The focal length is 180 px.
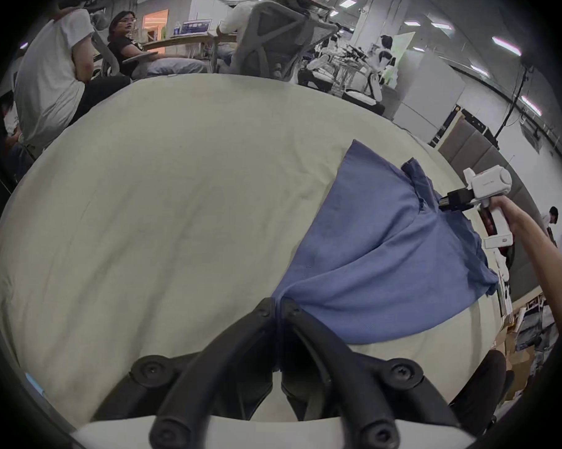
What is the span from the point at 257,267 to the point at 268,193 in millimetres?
99

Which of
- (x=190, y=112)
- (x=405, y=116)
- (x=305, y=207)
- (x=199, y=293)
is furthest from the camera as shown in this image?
(x=405, y=116)

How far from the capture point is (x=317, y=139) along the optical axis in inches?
13.81

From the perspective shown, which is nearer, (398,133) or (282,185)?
(282,185)

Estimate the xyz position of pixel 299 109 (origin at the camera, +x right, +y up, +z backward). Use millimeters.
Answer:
(56, 347, -456)

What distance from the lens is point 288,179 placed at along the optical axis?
0.821 feet

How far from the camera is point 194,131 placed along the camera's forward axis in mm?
281

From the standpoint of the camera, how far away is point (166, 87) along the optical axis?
1.467 feet

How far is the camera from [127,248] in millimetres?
143

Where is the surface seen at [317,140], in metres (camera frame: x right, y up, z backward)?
(0.078, 0.180, -0.347)

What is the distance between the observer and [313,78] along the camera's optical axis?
2.543 metres

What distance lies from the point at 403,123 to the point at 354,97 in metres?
1.058

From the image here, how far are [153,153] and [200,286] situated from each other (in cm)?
23.6

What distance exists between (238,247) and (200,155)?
0.552 ft

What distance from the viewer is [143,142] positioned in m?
0.240

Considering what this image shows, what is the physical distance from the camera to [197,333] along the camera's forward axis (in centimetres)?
12.5
